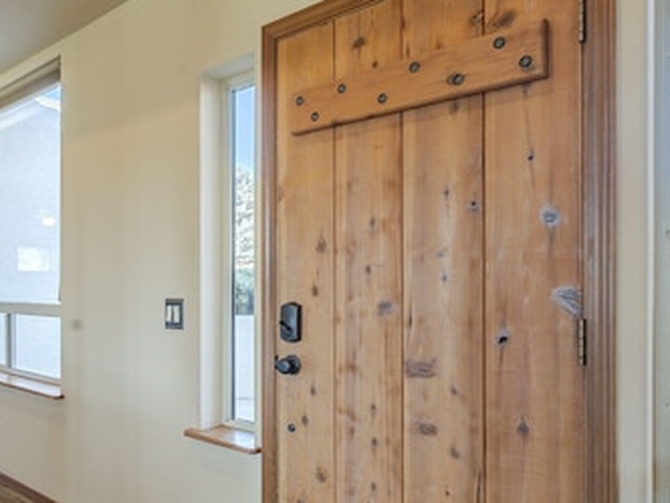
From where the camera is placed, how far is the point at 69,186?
109 inches

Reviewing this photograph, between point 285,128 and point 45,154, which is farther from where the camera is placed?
point 45,154

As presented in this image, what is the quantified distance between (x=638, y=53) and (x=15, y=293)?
348 centimetres

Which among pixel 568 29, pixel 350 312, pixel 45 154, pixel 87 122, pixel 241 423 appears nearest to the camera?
pixel 568 29

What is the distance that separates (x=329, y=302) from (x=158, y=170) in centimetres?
101

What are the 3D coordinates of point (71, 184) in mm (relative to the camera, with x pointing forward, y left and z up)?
(2758, 1340, 339)

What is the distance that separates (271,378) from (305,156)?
30.1 inches

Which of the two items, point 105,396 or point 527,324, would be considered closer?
point 527,324

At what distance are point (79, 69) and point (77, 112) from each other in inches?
8.2

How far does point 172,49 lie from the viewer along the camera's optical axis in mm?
2343

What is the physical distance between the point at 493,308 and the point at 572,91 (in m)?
0.55

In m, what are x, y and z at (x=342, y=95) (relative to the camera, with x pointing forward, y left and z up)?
(1.85, 0.00, 0.48)

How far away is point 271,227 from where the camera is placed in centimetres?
201

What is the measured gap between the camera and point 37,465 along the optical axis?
2.89 metres

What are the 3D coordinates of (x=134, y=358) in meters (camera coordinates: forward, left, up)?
(2.43, 0.90, -0.48)

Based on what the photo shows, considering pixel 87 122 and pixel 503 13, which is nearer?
pixel 503 13

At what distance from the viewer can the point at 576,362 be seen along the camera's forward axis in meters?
1.48

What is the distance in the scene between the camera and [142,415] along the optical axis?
7.81ft

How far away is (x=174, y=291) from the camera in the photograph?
229cm

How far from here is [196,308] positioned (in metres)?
2.22

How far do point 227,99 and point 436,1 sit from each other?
0.94 metres

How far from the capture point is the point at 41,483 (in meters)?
2.86

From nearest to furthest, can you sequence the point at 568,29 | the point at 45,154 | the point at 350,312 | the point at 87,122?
the point at 568,29, the point at 350,312, the point at 87,122, the point at 45,154
